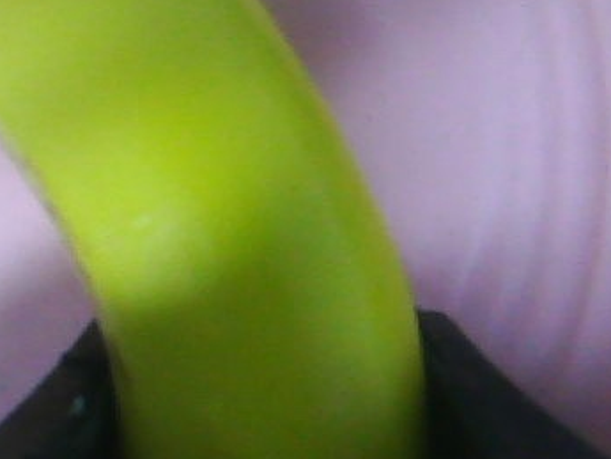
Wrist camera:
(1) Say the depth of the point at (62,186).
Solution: 8.8 cm.
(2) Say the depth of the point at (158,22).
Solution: 8.6 cm.
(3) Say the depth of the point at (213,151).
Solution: 8.6 cm.
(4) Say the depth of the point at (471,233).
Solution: 13.3 cm.
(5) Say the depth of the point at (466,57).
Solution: 13.3 cm.
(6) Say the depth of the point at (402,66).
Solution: 13.4 cm.
